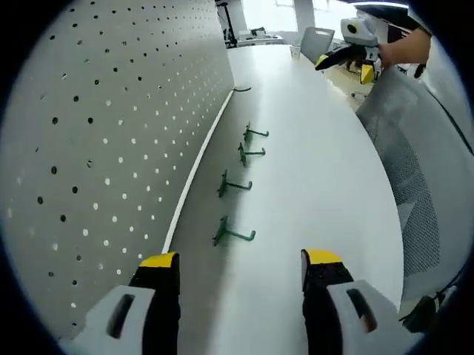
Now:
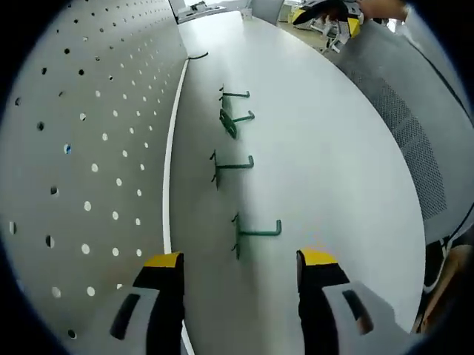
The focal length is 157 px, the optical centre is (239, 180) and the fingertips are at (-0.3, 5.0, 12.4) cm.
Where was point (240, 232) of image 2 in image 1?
[224, 230]
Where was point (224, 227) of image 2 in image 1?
[213, 222]
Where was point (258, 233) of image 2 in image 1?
[237, 234]
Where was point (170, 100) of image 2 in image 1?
[207, 126]
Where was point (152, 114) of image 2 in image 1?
[190, 134]
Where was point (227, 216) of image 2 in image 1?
[219, 216]
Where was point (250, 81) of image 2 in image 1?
[275, 123]
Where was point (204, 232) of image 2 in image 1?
[199, 222]
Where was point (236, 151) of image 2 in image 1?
[242, 176]
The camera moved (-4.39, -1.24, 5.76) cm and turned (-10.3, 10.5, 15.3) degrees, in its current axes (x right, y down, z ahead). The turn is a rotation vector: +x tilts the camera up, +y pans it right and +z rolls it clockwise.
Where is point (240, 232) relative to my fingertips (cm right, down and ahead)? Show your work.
Same point in image 1: (224, 230)
Lens distortion: small
Without the rotation = (224, 230) rotated by (10.3, -10.5, -15.3) degrees = (206, 207)
Shift in x = 206 − 240 = -34 px
Pixels from centre = 206 − 239 = -33 px
Depth = (focal length × move right − pixels from centre × move ahead) / shift = (157 × (-4.39) − (-33) × 5.76) / (-34) = (-689.23 − (-190.08)) / (-34) = -499.15 / (-34) = 14.7 cm
Right of the camera ≈ 0.2 cm
Down from the camera ≈ 5.1 cm
Offset = (right, down, depth) − fingertips = (0.2, 5.1, 14.7) − (-0.3, 5.0, 12.4) = (0.5, 0.1, 2.3) cm
Between the fingers? no
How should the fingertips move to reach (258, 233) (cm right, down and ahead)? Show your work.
Same point in image 1: (237, 234)
Lens distortion: small
Without the rotation = (237, 234) rotated by (10.3, -10.5, -15.3) degrees = (219, 207)
Shift in x = 219 − 258 = -39 px
Pixels from centre = 219 − 239 = -20 px
Depth = (focal length × move right − pixels from centre × move ahead) / shift = (157 × (-4.39) − (-20) × 5.76) / (-39) = (-689.23 − (-115.2)) / (-39) = -574.03 / (-39) = 14.7 cm
Right of the camera ≈ 1.9 cm
Down from the camera ≈ 5.2 cm
Offset = (right, down, depth) − fingertips = (1.9, 5.2, 14.7) − (-0.3, 5.0, 12.4) = (2.2, 0.2, 2.3) cm
Between the fingers? no
